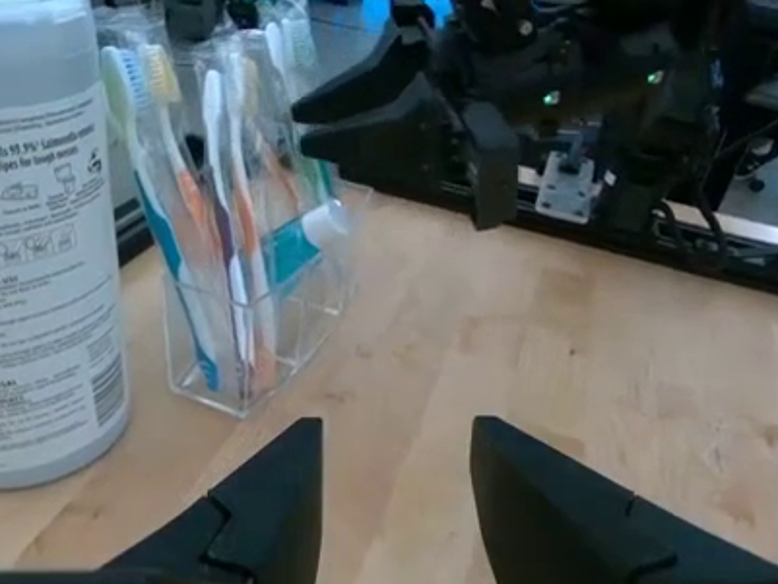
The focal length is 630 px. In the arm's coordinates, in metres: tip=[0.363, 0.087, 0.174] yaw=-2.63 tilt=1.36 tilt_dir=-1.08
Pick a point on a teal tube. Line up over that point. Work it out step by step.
Teal tube: pixel (291, 245)
Spot straight below the gripper: below the image
Offset right in the image ≈ -0.029 m
Offset up in the image ≈ 0.246 m
Image right, in the arm's axes = (cos(yaw), sin(yaw)) = (cos(-2.63), sin(-2.63)) = (-0.872, -0.490)
Image up, in the arm's axes = (-sin(yaw), cos(yaw)) = (0.490, -0.872)
Move = offset right * image right + offset up * image up = -0.029 * (-0.872, -0.490) + 0.246 * (0.490, -0.872) = (0.146, -0.200) m
Target = tip + move = (0.363, 0.087) + (0.146, -0.200) = (0.509, -0.113) m
Length of the move = sqrt(0.146^2 + (-0.200)^2) = 0.248 m
Lined up already (within 0.02 m)? 0.248 >= 0.02, so no
